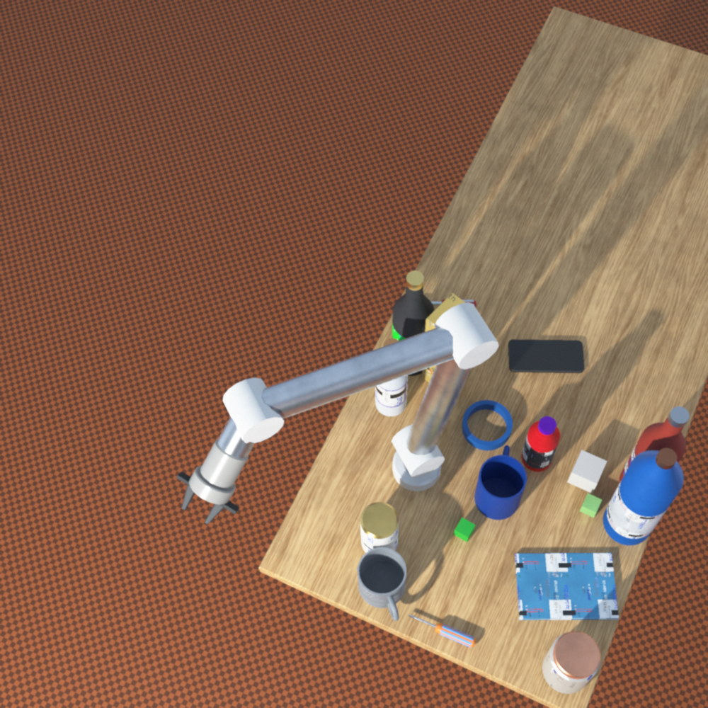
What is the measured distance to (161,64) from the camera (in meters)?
3.700

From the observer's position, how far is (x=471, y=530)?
6.341 ft

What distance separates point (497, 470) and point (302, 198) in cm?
167.2

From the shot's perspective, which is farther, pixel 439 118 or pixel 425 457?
pixel 439 118

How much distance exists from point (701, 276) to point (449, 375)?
0.788 m

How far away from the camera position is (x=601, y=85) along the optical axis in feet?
7.990

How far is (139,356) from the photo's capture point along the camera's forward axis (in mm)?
3178

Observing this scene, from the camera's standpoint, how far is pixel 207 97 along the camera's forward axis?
3627mm

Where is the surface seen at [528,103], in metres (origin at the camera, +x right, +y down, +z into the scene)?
(0.389, -0.560, 2.417)

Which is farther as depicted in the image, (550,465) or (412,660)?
(412,660)

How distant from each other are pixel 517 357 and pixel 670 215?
0.480 meters

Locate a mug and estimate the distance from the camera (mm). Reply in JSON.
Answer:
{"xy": [500, 484], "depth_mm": 1997}

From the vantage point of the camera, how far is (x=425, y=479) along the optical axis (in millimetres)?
1972

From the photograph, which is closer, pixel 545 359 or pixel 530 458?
pixel 530 458

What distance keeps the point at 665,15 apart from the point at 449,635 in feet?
8.770

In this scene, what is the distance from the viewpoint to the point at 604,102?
241.3cm

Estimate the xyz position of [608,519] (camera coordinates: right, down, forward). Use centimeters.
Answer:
(45.1, 29.3, 192.0)

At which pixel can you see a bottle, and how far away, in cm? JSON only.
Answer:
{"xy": [541, 444], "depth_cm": 191.2}

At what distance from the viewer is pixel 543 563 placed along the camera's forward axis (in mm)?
1919
